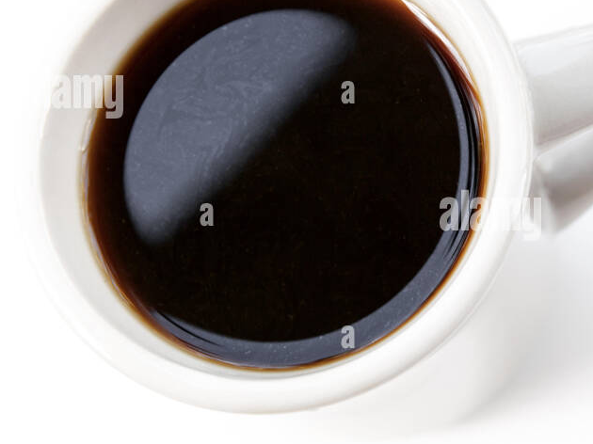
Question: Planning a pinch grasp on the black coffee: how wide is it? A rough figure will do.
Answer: About 0.07 metres.

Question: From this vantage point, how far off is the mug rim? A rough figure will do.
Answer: Somewhere near 0.28 metres.

